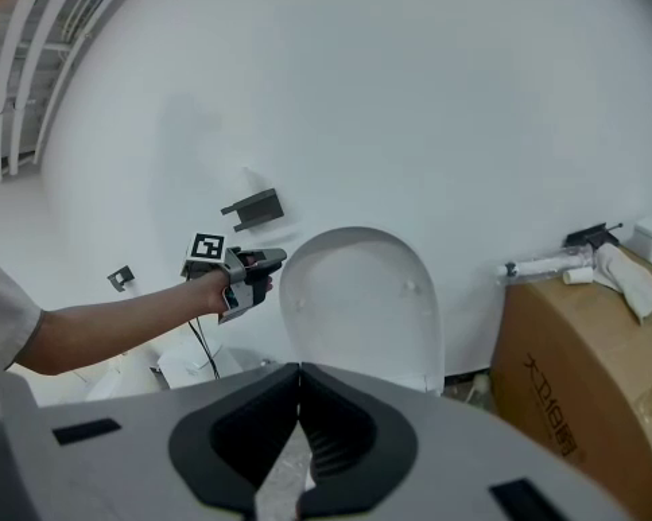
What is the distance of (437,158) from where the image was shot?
20.72 inches

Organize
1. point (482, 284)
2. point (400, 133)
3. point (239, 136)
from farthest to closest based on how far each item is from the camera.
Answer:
1. point (482, 284)
2. point (239, 136)
3. point (400, 133)

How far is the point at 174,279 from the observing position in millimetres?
876

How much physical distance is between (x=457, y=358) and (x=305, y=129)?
1093mm

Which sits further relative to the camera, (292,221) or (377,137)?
(292,221)

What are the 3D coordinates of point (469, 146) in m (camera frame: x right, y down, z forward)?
(0.421, -0.328, 0.493)

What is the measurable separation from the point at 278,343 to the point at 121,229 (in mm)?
1089

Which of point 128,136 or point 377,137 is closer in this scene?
point 377,137

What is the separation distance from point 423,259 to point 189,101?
0.986 meters

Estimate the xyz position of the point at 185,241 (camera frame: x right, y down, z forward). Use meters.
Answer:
(-0.616, -0.088, 0.767)

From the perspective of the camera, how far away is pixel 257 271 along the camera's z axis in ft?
1.200

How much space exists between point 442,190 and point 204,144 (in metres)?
0.798

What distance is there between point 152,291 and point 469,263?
5.142ft

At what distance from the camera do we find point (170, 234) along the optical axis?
30.18 inches

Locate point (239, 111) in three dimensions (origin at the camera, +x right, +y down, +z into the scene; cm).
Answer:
(-26.5, -48.5, 53.2)

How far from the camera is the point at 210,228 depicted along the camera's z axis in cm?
72.2

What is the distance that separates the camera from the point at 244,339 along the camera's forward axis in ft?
3.139

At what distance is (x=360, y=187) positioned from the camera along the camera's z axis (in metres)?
0.595

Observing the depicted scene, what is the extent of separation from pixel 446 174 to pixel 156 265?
1.318 metres

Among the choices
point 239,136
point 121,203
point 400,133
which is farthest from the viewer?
point 121,203

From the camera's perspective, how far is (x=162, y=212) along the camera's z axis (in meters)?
0.722

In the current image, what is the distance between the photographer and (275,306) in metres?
0.822
